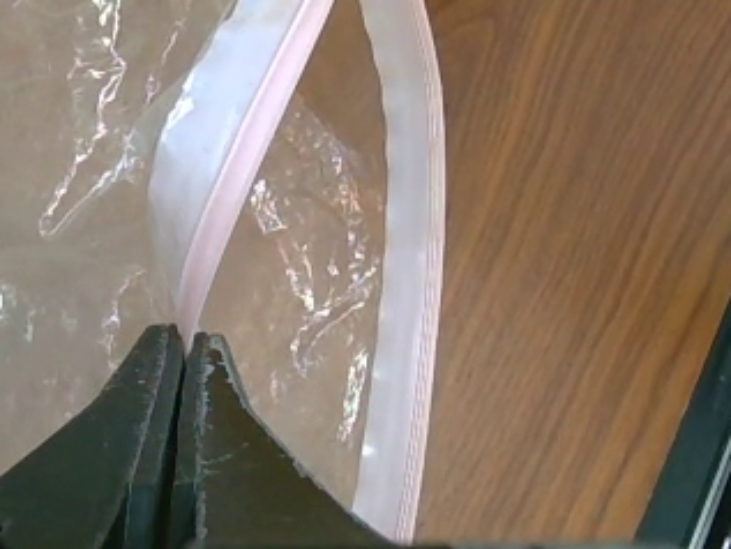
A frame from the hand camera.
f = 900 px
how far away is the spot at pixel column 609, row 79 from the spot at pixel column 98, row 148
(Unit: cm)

Around 26.7cm.

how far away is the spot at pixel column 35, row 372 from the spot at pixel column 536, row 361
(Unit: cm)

Around 21.3cm.

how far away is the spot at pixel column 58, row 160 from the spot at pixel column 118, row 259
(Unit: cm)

Around 4.8cm.

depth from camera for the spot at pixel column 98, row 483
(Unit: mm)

Around 86mm.

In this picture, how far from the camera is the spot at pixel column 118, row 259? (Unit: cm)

Around 31.2cm.

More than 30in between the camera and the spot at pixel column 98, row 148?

No.

